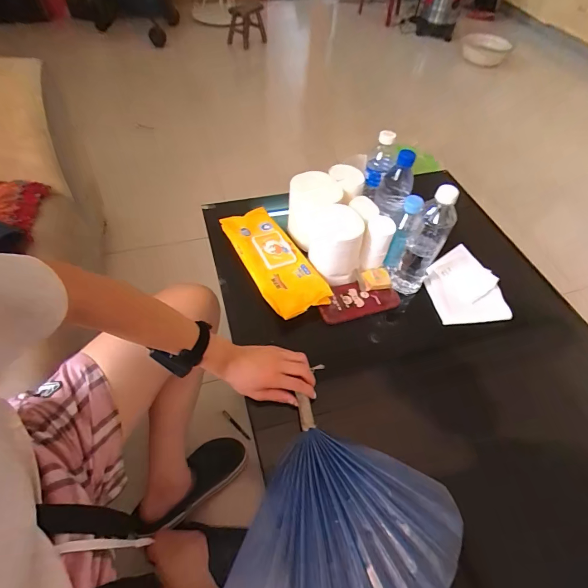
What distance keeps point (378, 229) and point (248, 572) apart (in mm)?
567

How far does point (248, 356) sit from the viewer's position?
1.865 ft

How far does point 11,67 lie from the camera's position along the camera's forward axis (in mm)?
767

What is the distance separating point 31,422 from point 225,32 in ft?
7.112

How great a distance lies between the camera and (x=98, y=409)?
55.5 centimetres

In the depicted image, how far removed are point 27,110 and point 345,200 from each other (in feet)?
2.347

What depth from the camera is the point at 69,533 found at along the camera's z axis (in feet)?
1.403

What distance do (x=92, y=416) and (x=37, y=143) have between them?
2.147ft

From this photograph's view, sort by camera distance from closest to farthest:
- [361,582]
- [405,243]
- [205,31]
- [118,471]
[361,582] < [118,471] < [405,243] < [205,31]

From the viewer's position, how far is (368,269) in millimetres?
732

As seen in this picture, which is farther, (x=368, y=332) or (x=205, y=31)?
(x=205, y=31)

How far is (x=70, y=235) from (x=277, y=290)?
58.8 cm

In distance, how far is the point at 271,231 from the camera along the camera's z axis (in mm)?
763

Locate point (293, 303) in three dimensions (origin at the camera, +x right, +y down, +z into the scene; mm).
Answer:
(-1, 18, 661)

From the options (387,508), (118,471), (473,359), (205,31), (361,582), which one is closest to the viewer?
(361,582)

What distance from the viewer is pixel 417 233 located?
26.91 inches

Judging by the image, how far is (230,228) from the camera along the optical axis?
771mm

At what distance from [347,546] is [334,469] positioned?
93 millimetres

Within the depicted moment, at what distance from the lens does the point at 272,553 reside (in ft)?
1.515

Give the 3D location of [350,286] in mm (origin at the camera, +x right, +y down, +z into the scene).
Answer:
(115, -14, 728)

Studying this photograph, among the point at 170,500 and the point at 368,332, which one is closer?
the point at 170,500

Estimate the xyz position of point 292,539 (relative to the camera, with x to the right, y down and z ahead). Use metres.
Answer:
(-0.002, 0.324, 0.471)
